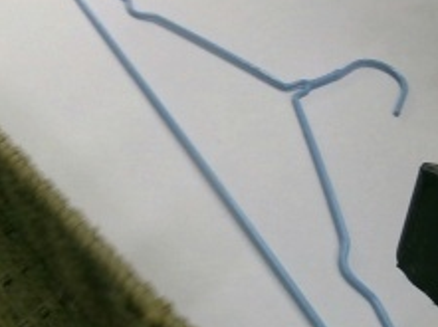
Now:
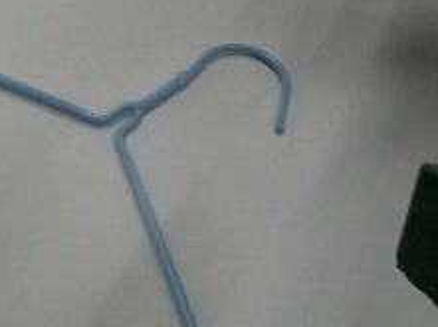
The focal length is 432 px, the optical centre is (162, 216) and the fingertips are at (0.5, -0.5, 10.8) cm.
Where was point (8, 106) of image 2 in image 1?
[230, 70]
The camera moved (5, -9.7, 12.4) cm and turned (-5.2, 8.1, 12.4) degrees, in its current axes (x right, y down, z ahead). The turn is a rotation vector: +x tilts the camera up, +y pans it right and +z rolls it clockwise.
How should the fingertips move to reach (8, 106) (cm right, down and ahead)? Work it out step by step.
Match in image 1: (230, 70)
Lens distortion: small
With the camera's turn undone = (230, 70) rotated by (5.2, -8.1, -12.4) degrees = (132, 21)
Shift in x = 132 − 8 = 124 px
Pixels from centre = 132 − 162 = -30 px
Depth = (focal length × move right − pixels from centre × move ahead) ÷ shift = (432 × 5 − (-30) × 12.4) ÷ 124 = (2160 − (-372)) ÷ 124 = 2532 ÷ 124 = 20.4 cm
Right of the camera = (x − centre x) × depth ÷ focal length = (8 − 162) × 20.4 ÷ 432 = -7.3 cm
Down from the camera = (y − centre y) × depth ÷ focal length = (106 − 216) × 20.4 ÷ 432 = -5.2 cm
Offset = (right, down, depth) − fingertips = (-7.3, -5.2, 20.4) − (0.5, -0.5, 10.8) = (-7.8, -4.7, 9.6) cm
Between the fingers? no
